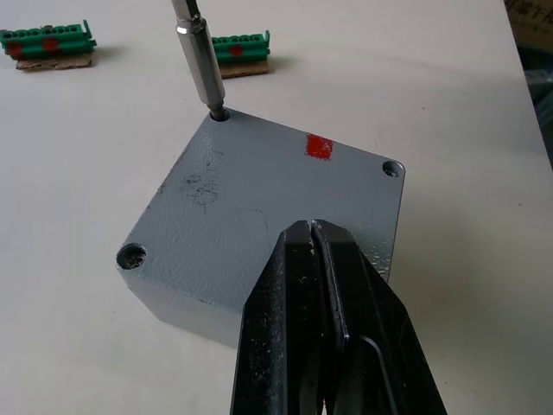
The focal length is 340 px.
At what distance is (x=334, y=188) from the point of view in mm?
111

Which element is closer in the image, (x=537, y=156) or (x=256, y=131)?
(x=256, y=131)

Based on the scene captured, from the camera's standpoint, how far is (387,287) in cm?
7.2

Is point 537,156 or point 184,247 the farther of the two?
point 537,156

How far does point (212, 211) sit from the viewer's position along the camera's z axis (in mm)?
105

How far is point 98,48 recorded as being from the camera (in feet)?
0.709

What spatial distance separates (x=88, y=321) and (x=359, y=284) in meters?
0.119

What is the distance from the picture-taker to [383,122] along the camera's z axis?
219mm

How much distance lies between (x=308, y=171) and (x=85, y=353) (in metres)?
0.110

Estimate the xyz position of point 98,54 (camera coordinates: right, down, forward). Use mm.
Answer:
(-115, -97, 214)

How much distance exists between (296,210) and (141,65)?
17.0cm

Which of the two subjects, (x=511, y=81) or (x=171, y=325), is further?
(x=511, y=81)

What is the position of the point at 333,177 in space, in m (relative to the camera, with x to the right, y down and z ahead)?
(0.019, -0.010, 0.113)

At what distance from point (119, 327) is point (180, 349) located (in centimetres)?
2.6

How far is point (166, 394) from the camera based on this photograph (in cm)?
12.7

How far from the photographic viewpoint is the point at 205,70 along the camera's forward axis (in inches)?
3.94

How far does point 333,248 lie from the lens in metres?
0.081

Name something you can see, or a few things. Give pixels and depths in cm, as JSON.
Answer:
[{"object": "lid", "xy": [258, 194], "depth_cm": 11.0}]
